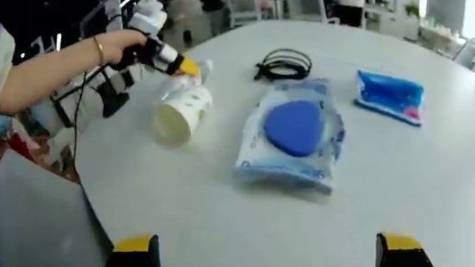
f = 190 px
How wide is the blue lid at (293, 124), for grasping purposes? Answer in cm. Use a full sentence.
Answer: A gripper closing on the blue lid at (293, 124) needs an opening of about 7.7 centimetres.
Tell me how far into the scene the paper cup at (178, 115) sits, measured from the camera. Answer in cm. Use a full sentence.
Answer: The image puts the paper cup at (178, 115) at a depth of 22.6 centimetres.
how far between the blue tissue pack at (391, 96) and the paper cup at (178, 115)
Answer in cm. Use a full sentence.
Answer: The paper cup at (178, 115) lies at a distance from the blue tissue pack at (391, 96) of about 33.7 centimetres.
